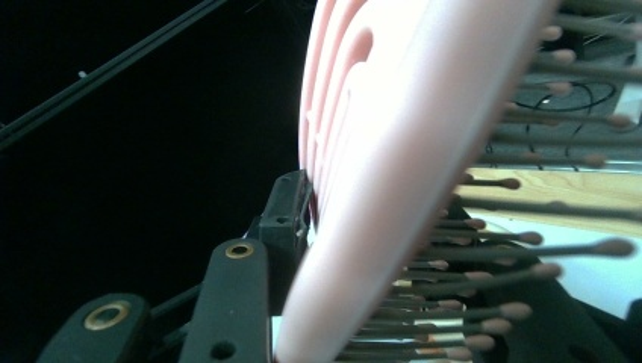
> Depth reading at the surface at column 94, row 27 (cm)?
93.2
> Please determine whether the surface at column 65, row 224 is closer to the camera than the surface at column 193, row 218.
yes
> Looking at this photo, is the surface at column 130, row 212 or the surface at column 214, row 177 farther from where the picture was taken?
surface at column 214, row 177
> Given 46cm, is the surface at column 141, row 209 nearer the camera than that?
no
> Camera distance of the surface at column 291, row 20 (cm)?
127.5
